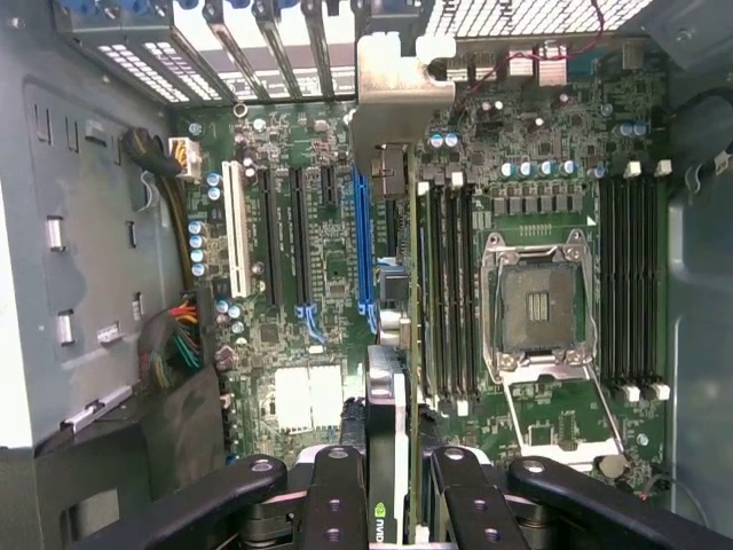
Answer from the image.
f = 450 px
Judging by eye, the point at (38, 490) is 16.0 centimeters from the camera.
Checking the point at (136, 147) against the motherboard at pixel (320, 262), the farther from the camera turns out to be the motherboard at pixel (320, 262).
Judging by eye, the point at (544, 92) is 28.3 centimeters from the camera.
The range from the camera to the point at (564, 251) is 29.9 centimeters.
The point at (159, 104) appears at a camera distance of 27.7 centimeters.
A string stretched from the motherboard at pixel (320, 262) to the point at (551, 157) would measure 16.9 centimeters.
The estimated depth of the point at (551, 157) from the camera is 29.8 centimeters.
Taking depth into account, the point at (38, 490) and the point at (69, 336) are 5.7 centimeters apart.
